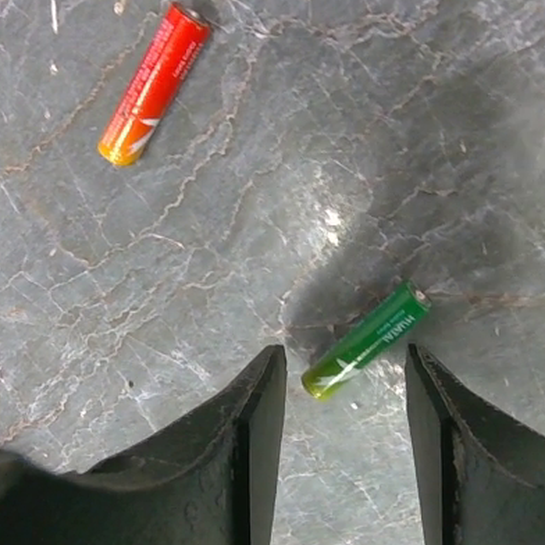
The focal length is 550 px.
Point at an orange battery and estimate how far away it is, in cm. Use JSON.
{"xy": [182, 32], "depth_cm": 12.6}
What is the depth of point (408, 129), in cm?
13.1
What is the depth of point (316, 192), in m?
0.142
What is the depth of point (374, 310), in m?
0.148
